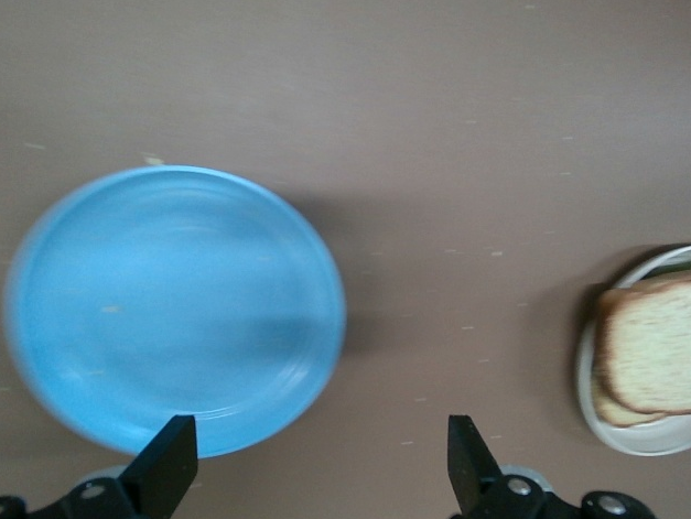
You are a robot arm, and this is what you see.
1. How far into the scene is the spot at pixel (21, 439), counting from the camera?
Approx. 30 centimetres.
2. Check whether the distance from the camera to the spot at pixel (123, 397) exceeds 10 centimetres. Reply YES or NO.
YES.
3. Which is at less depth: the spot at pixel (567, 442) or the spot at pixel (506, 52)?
The spot at pixel (506, 52).
